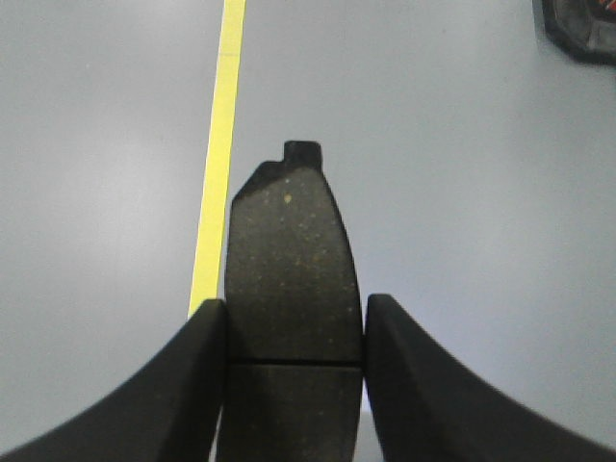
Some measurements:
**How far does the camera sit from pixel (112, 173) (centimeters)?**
110.5 cm

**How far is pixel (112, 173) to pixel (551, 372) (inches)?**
42.3 in

